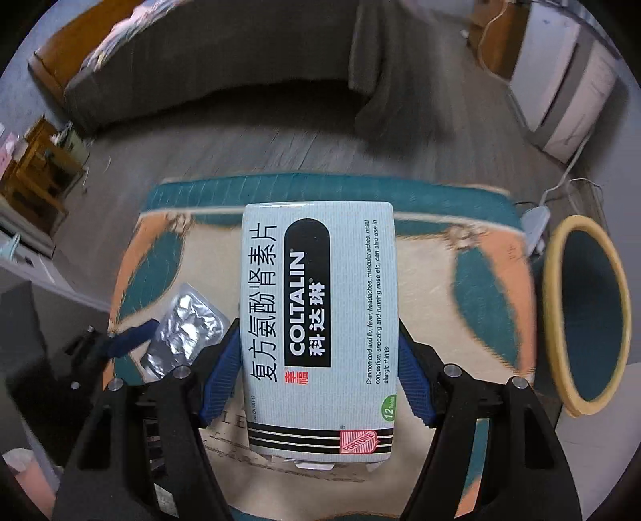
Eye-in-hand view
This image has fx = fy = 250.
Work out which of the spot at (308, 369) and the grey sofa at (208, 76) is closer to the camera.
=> The spot at (308, 369), by the look of it.
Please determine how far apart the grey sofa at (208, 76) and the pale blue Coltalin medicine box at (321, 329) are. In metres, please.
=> Roughly 0.844 m in a straight line.
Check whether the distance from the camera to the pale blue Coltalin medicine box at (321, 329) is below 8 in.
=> yes
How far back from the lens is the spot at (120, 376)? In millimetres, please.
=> Somewhere near 207 mm.
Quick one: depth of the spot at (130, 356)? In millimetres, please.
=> The depth is 216 mm.
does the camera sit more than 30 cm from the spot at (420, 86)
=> yes
